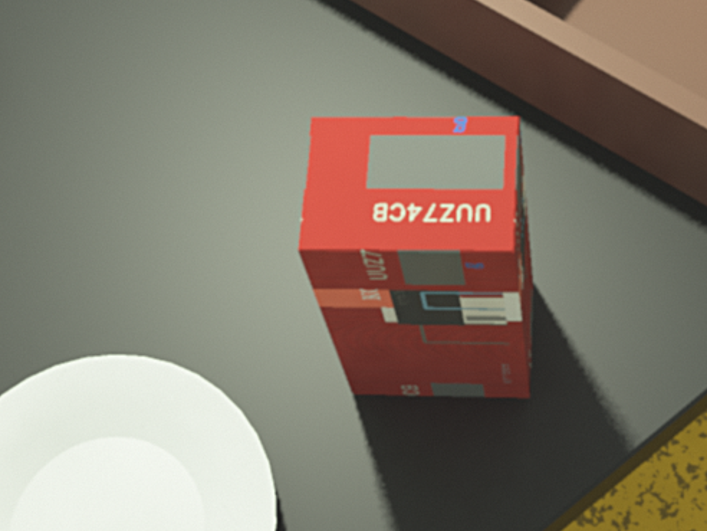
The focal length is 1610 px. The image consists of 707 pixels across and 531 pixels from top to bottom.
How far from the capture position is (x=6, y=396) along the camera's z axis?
0.827m

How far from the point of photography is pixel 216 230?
87.6cm

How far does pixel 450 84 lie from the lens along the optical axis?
0.896 metres

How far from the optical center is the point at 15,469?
2.697 feet

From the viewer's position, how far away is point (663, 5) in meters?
0.896

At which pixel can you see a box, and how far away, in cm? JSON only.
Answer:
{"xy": [421, 252], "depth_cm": 66.7}

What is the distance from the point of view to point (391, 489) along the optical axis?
0.799 m

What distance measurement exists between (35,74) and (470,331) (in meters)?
0.342

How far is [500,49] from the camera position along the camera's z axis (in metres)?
0.855

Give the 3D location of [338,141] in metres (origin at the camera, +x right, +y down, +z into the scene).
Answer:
(-0.007, -0.053, 0.694)

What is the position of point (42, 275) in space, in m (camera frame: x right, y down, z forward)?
(-0.170, 0.006, 0.879)

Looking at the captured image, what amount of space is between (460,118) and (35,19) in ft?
1.192

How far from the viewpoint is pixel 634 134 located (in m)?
0.832
